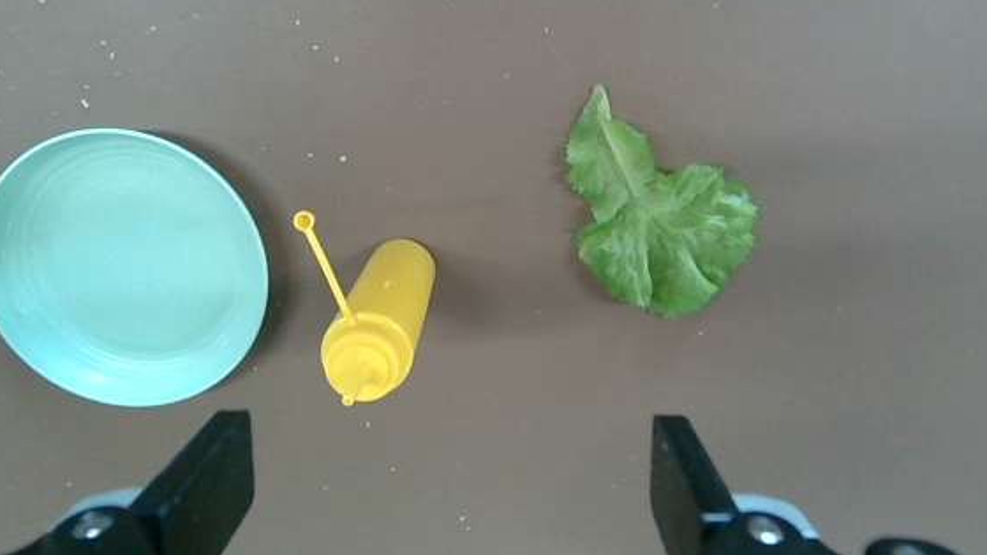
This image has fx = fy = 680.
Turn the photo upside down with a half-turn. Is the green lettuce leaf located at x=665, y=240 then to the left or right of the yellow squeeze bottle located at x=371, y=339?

left

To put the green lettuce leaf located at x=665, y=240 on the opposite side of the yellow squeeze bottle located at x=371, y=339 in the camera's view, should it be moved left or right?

left

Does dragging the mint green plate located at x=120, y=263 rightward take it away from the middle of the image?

no

